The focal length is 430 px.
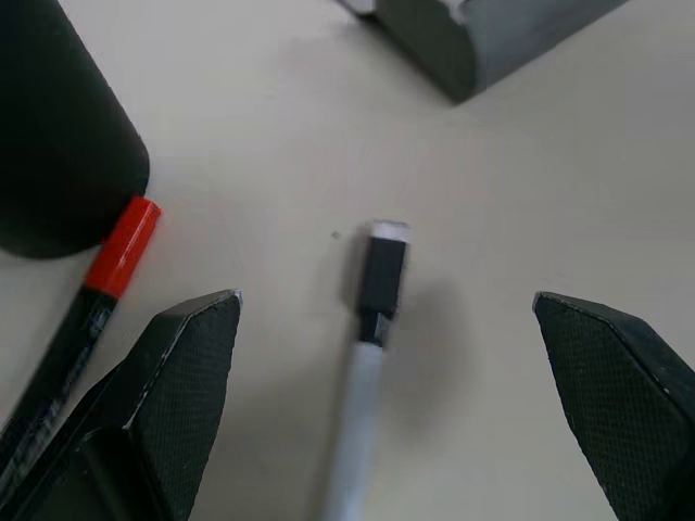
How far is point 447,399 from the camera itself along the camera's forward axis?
11.9 centimetres

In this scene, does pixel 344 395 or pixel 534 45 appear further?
pixel 534 45

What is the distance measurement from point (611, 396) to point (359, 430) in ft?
0.21

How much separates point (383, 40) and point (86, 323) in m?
0.16

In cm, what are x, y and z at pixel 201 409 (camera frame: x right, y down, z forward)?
(-2.6, 2.6, 7.6)

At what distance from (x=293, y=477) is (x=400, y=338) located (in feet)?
0.16

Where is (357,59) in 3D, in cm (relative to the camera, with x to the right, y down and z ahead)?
(0.5, -8.7, 17.7)

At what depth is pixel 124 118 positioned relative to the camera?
0.451ft

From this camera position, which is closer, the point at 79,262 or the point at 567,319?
the point at 567,319

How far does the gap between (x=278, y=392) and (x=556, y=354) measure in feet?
0.24

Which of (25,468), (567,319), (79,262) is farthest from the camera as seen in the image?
(79,262)

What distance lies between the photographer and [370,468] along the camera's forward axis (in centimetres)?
11.3

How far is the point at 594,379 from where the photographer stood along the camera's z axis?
7.7 cm

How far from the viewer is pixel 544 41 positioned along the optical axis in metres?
0.16

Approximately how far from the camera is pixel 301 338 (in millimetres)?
128

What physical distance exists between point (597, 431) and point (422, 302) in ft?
0.21

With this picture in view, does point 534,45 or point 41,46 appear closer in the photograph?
point 41,46

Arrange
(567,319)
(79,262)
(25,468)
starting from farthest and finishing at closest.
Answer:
(79,262)
(25,468)
(567,319)

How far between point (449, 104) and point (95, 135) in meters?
0.12

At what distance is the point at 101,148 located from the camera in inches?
4.99

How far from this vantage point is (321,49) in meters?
0.18

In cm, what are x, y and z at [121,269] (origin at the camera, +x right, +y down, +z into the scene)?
(-7.1, 0.1, 13.5)

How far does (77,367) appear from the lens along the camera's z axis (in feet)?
0.41
